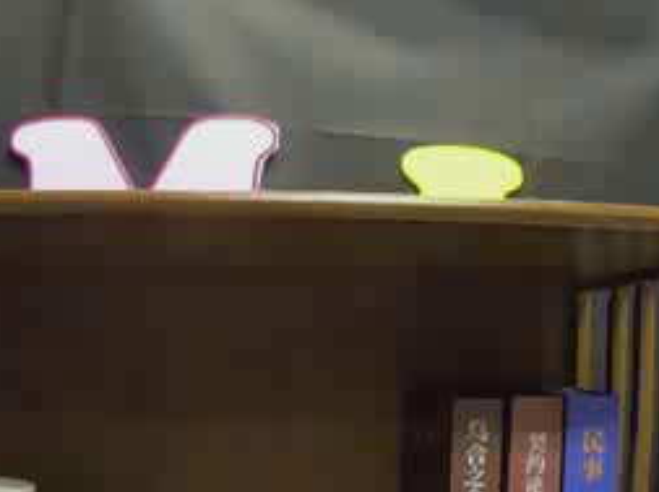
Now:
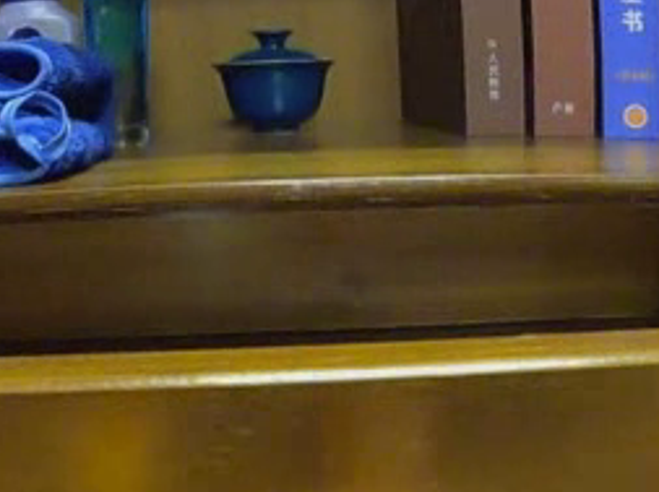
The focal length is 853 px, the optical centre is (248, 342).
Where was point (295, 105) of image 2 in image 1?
out of view
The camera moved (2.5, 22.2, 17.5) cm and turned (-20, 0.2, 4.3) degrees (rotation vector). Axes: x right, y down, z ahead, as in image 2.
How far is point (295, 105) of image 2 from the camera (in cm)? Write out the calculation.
In image 1: out of view, so can't triangulate
Depth: about 48.9 cm
